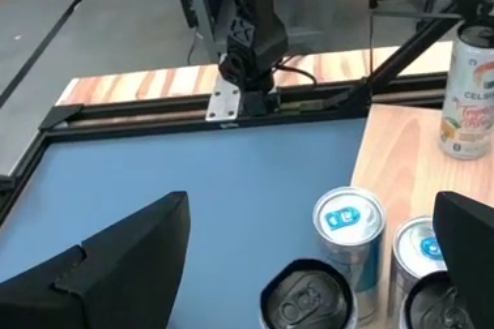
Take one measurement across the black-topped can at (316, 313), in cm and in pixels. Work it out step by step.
Real size ~ 5.4 cm
Opposite edges: (260, 313), (356, 313)
Apparent size = 356 - 260 = 96 px
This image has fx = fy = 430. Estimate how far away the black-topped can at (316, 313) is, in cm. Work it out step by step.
Distance from the camera = focal length * real size / apparent size = 430 * 5.4 / 96 = 24.2 cm
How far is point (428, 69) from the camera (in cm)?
70.5
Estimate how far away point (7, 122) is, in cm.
225.5
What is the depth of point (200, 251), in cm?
52.3
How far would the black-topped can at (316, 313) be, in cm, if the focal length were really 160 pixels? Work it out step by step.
Distance from the camera = focal length * real size / apparent size = 160 * 5.4 / 96 = 9.0 cm
